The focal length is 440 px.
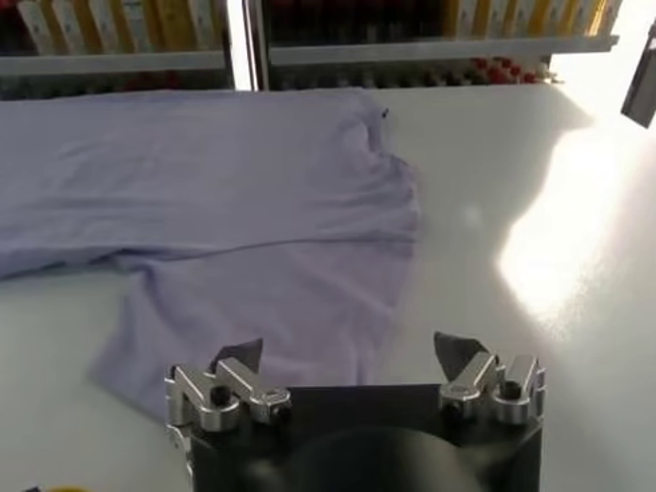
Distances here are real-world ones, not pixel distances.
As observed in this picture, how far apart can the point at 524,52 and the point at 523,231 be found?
3.130 feet

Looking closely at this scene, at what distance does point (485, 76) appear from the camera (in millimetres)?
1257

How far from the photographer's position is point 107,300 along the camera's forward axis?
0.30 m

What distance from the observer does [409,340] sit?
0.867 ft

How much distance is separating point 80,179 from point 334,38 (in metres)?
0.83

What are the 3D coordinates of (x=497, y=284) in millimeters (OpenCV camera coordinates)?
(117, 26, 302)

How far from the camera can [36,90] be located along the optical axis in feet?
4.17

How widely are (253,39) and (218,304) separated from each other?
33.33 inches

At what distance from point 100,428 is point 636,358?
11.66 inches

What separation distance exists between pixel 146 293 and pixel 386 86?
1.12 metres

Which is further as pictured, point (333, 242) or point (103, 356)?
point (333, 242)

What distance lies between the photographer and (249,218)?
364 millimetres

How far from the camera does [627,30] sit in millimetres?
1105

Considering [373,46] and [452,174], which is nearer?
[452,174]

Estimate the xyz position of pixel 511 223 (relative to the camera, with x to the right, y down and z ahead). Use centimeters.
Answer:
(15.0, -1.8, 35.7)

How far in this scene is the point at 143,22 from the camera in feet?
3.34

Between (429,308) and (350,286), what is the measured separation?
54 mm

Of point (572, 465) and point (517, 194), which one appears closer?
point (572, 465)

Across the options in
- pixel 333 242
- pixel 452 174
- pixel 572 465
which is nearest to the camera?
pixel 572 465

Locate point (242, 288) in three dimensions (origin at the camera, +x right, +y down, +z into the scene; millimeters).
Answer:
(-57, 28, 297)

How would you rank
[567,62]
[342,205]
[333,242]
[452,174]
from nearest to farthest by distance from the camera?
1. [333,242]
2. [342,205]
3. [452,174]
4. [567,62]

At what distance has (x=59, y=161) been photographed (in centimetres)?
45.1

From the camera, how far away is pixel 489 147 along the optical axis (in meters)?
0.47
